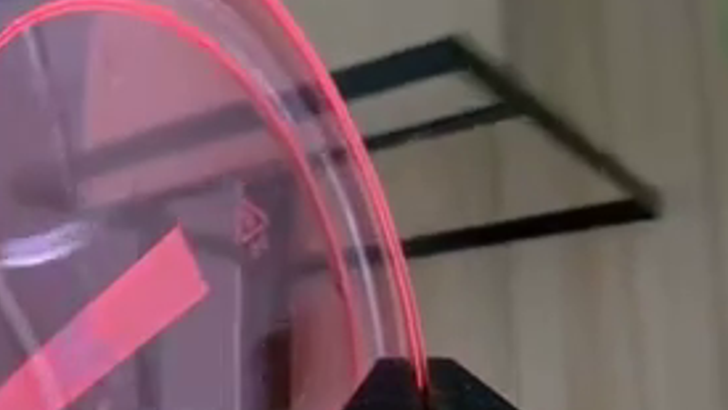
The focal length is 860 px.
<question>What is the depth value of the point at (x=1, y=78) in centimetres? Round it. Spell it out.</question>
<answer>fifteen centimetres</answer>
<question>Which of the point at (x=575, y=46) and the point at (x=56, y=369) is the camera farther from?</question>
<answer>the point at (x=575, y=46)</answer>
<question>Of the two, the point at (x=403, y=43) and the point at (x=123, y=207), which one is farther back?</question>
<answer>the point at (x=403, y=43)</answer>
<question>If you measured straight from the point at (x=575, y=46) to the point at (x=56, y=369) with a ruler, what would you get in centimetres? Round it. Spell it out.</question>
<answer>thirty-two centimetres</answer>
